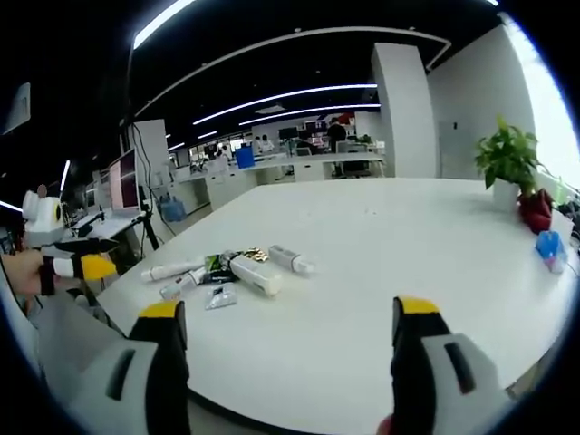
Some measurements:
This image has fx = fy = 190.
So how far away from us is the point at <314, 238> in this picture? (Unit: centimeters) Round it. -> 50 cm
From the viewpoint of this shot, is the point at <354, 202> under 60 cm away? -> No
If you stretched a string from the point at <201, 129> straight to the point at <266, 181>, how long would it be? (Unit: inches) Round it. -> 143 in
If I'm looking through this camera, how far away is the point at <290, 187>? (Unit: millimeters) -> 1118 mm
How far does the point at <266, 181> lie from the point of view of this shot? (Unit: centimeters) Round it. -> 336 cm
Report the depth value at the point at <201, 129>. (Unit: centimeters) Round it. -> 512 cm
